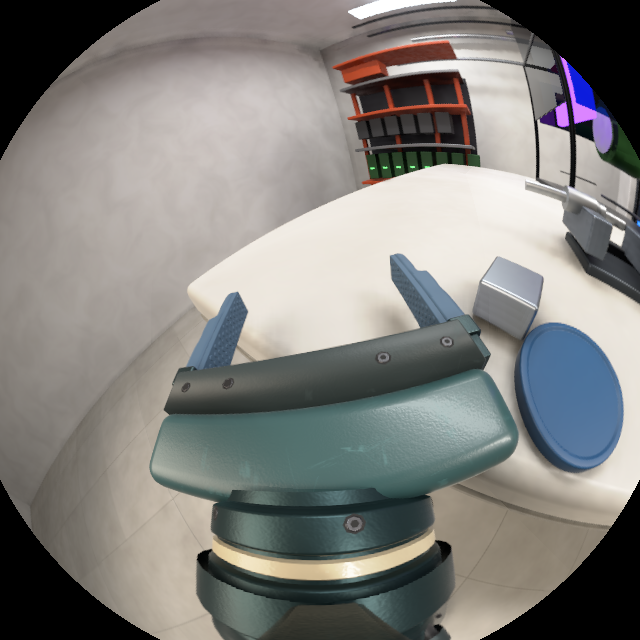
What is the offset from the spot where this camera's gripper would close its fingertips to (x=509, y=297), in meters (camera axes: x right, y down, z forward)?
(0.119, 0.012, -0.056)

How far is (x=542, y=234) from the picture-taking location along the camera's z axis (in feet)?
0.614

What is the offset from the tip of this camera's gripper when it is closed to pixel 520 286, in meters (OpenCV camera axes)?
(0.133, 0.004, -0.056)

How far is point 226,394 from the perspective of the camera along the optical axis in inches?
2.45

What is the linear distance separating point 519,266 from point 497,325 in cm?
5.2

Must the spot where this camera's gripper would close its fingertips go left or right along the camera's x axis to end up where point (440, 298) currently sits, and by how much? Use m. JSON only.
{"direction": "right", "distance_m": 0.061}

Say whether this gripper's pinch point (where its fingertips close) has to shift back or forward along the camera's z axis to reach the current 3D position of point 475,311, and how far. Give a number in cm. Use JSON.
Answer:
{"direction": "back", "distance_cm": 2.7}

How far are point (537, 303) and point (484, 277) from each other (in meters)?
0.040

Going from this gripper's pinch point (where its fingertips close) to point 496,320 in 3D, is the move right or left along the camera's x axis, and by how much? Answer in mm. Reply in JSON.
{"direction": "right", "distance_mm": 122}

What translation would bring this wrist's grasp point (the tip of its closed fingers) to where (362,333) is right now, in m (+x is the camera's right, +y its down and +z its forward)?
(0.033, 0.035, -0.008)

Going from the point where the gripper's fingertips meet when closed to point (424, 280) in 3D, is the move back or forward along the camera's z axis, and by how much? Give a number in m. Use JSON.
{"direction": "back", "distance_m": 0.046}

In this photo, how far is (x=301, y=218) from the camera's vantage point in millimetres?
409

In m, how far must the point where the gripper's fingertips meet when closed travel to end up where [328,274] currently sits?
0.064

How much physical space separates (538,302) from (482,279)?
0.137 feet

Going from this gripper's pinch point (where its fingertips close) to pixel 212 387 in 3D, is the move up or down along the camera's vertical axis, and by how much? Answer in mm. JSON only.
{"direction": "down", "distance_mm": 49}

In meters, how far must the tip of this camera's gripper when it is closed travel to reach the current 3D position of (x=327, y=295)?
0.036

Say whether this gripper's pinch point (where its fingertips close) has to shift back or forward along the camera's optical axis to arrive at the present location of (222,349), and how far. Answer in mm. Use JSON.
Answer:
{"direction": "back", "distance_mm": 35}

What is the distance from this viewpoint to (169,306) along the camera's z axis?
1.822 m

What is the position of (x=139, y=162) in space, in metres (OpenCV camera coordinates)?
(-1.625, -1.418, 1.066)

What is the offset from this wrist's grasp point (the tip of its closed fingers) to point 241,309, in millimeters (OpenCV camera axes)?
(-53, 18, 1)
